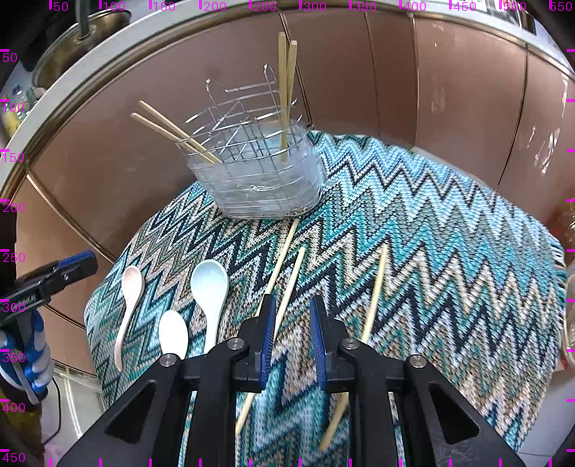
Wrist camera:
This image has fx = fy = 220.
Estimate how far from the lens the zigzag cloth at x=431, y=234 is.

20.4 centimetres

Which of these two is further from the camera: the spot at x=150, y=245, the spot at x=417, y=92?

The spot at x=417, y=92

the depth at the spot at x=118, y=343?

20.1 centimetres

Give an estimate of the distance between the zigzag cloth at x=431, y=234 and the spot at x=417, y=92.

84.4 centimetres

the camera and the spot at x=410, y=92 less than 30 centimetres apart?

No

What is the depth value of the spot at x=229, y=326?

20.0 centimetres

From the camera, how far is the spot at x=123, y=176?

30.2 centimetres

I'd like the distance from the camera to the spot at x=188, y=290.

23.7 centimetres

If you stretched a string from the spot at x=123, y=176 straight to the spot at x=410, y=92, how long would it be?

95.7 centimetres

